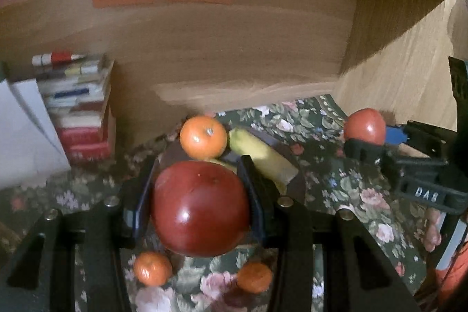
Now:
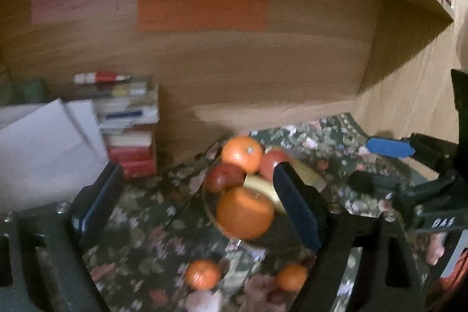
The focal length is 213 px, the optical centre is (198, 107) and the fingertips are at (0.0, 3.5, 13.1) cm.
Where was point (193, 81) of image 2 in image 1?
[152, 58]
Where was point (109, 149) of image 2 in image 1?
[60, 130]
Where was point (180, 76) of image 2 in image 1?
[139, 53]
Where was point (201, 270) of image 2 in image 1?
[147, 264]
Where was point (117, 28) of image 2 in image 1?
[72, 6]
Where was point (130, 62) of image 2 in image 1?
[86, 40]
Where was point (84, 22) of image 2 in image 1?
[41, 2]
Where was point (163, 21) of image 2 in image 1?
out of view
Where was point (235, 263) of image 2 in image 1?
[190, 258]
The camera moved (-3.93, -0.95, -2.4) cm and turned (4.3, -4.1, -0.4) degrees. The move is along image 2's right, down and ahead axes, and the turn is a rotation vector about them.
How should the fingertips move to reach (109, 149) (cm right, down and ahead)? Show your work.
Match in image 1: (60, 130)
Lens distortion: too large to triangulate
Estimated depth ≈ 26.5 cm
Right of the camera ≈ -12.0 cm
Down from the camera ≈ 5.7 cm
Offset = (right, down, depth) - fingertips = (-12.0, 5.7, 26.5) - (0.0, 3.5, 13.1) = (-12.0, 2.2, 13.4) cm
Would the fingertips close on that exact spot? no
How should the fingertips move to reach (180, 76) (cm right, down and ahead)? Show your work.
Match in image 1: (139, 53)
Lens distortion: too large to triangulate
Estimated depth ≈ 34.2 cm
Right of the camera = (x - centre x) × depth / focal length = (180 - 198) × 34.2 / 213 = -2.9 cm
Down from the camera = (y - centre y) × depth / focal length = (76 - 107) × 34.2 / 213 = -5.0 cm
Offset = (right, down, depth) - fingertips = (-2.9, -5.0, 34.2) - (0.0, 3.5, 13.1) = (-2.9, -8.5, 21.1) cm
Would the fingertips close on that exact spot? no
